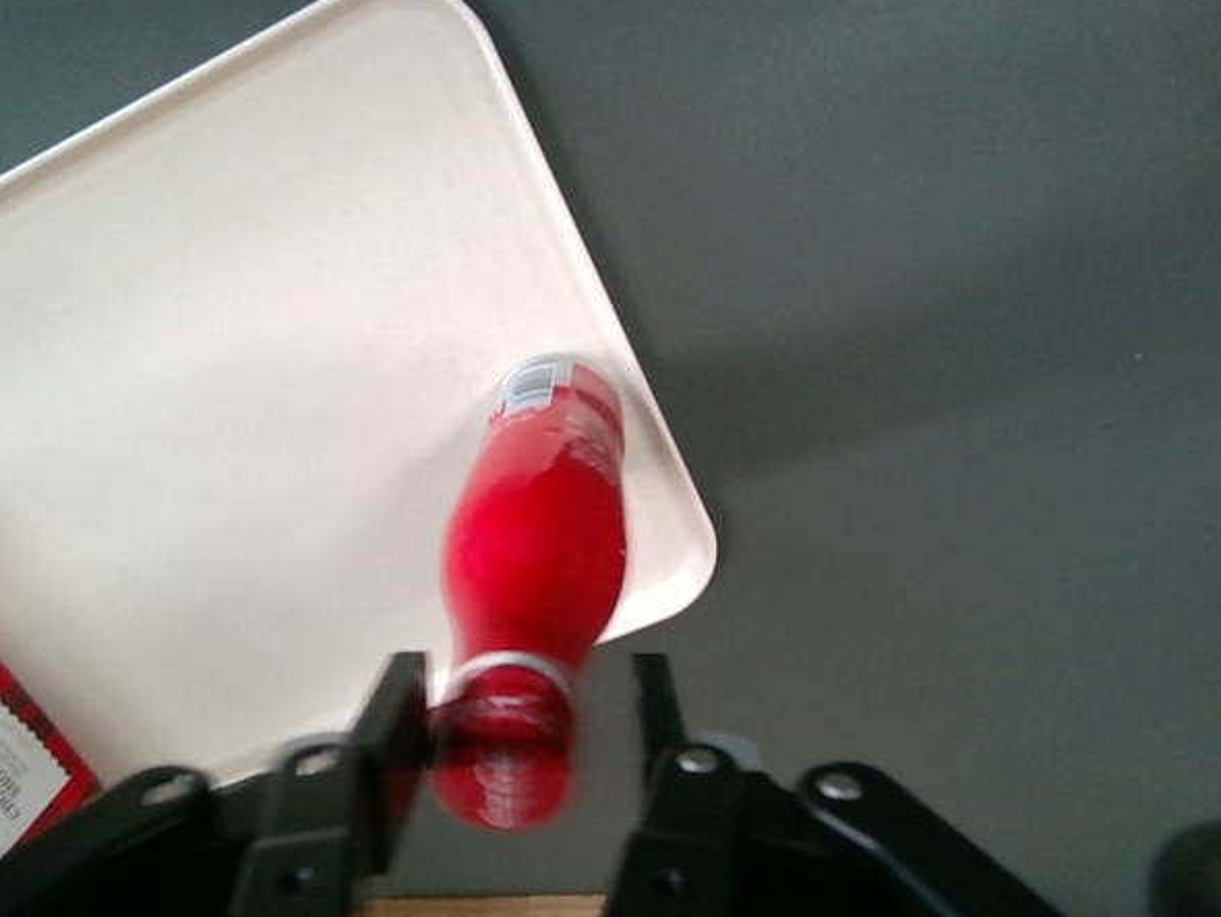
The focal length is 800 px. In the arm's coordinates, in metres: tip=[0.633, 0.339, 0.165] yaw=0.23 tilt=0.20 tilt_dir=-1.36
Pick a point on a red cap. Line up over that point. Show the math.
Red cap: pixel (501, 766)
Where the gripper would land: (518, 695)
Offset right in the picture ~ -0.002 m
Offset up in the picture ~ -0.005 m
Picture right, in the arm's axes = (cos(yaw), sin(yaw)) = (cos(0.23), sin(0.23)) = (0.974, 0.228)
Picture up, in the arm's axes = (-sin(yaw), cos(yaw)) = (-0.228, 0.974)
Move = offset right * picture right + offset up * picture up = -0.002 * (0.974, 0.228) + (-0.005) * (-0.228, 0.974) = (-0.001, -0.005) m
Goal = tip + move = (0.633, 0.339) + (-0.001, -0.005) = (0.632, 0.334) m
Length of the move = sqrt((-0.001)**2 + (-0.005)**2) = 0.005 m
Lined up to begin with (within 0.02 m)? 0.005 < 0.02, so yes
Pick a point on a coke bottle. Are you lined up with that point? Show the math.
Coke bottle: pixel (532, 543)
Where the gripper would land: (518, 695)
Offset right in the picture ~ 0.002 m
Offset up in the picture ~ 0.013 m
Picture right, in the arm's axes = (cos(yaw), sin(yaw)) = (cos(0.23), sin(0.23)) = (0.974, 0.228)
Picture up, in the arm's axes = (-sin(yaw), cos(yaw)) = (-0.228, 0.974)
Move = offset right * picture right + offset up * picture up = 0.002 * (0.974, 0.228) + 0.013 * (-0.228, 0.974) = (-0.001, 0.013) m
Goal = tip + move = (0.633, 0.339) + (-0.001, 0.013) = (0.632, 0.352) m
Length of the move = sqrt((-0.001)**2 + 0.013**2) = 0.013 m
Lined up (within 0.02 m)? 0.013 < 0.02, so yes
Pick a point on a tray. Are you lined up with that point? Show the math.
Tray: pixel (207, 346)
Where the gripper would land: (518, 695)
Offset right in the picture ~ -0.129 m
Offset up in the picture ~ 0.031 m
Picture right, in the arm's axes = (cos(yaw), sin(yaw)) = (cos(0.23), sin(0.23)) = (0.974, 0.228)
Picture up, in the arm's axes = (-sin(yaw), cos(yaw)) = (-0.228, 0.974)
Move = offset right * picture right + offset up * picture up = -0.129 * (0.974, 0.228) + 0.031 * (-0.228, 0.974) = (-0.133, 0.001) m
Goal = tip + move = (0.633, 0.339) + (-0.133, 0.001) = (0.500, 0.340) m
Length of the move = sqrt((-0.133)**2 + 0.001**2) = 0.133 m
Lined up (within 0.02 m)? 0.133 >= 0.02, so no
